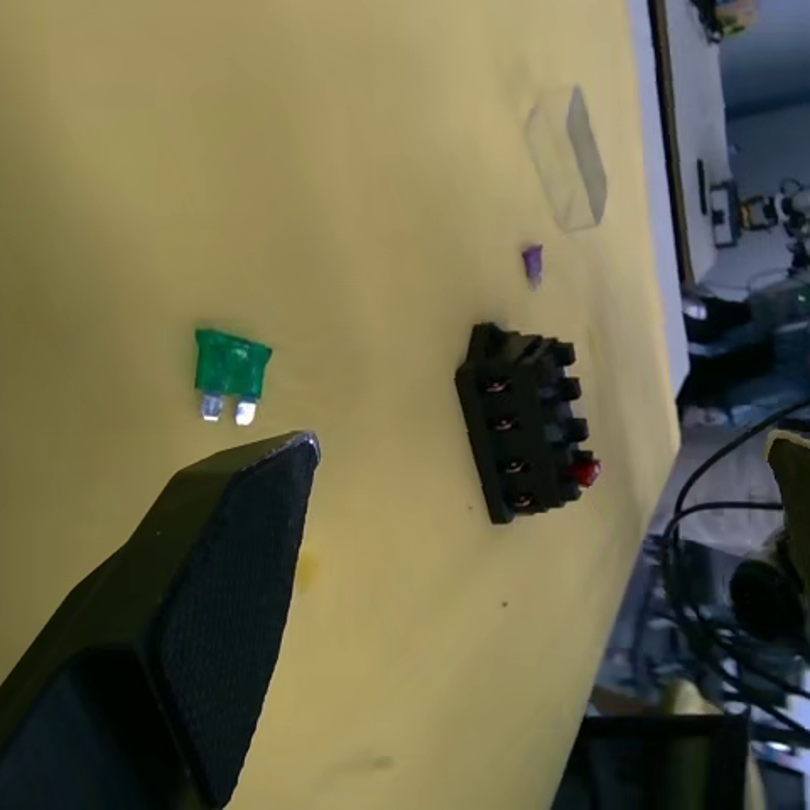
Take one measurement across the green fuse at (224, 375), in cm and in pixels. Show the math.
Physical span ≈ 1.5 cm
Opposite edges: (196, 373), (263, 380)
Apparent span = √((263 - 196)² + (380 - 373)²) = 67 px
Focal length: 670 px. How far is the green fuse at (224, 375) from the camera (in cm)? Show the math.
Depth = focal length × physical span / apparent span = 670 × 1.5 / 67 = 15.0 cm
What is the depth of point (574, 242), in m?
0.378
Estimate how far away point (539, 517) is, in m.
0.300
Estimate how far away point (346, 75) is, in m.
0.200
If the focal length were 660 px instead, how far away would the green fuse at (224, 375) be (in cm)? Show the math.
Depth = focal length × physical span / apparent span = 660 × 1.5 / 67 = 14.8 cm
